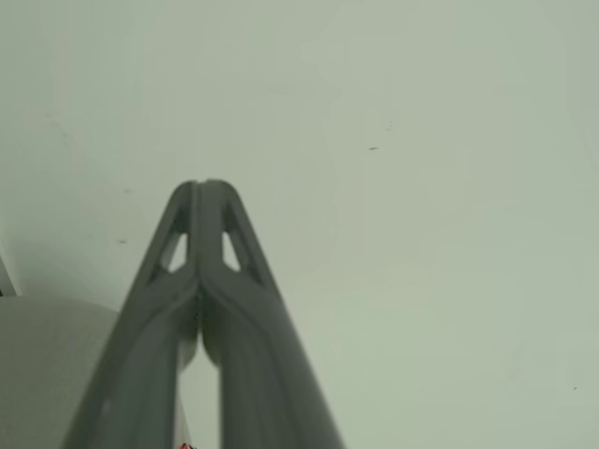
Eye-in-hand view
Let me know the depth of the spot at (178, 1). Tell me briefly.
The spot at (178, 1) has a depth from the camera of 20.9 inches.

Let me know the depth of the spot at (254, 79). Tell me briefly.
The spot at (254, 79) has a depth from the camera of 21.9 inches.

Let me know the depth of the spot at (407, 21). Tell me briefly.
The spot at (407, 21) has a depth from the camera of 20.5 inches.

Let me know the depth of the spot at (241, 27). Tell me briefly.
The spot at (241, 27) has a depth from the camera of 21.0 inches.

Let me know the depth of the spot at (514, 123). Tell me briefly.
The spot at (514, 123) has a depth from the camera of 22.7 inches.

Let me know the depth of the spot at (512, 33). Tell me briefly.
The spot at (512, 33) has a depth from the camera of 20.7 inches.

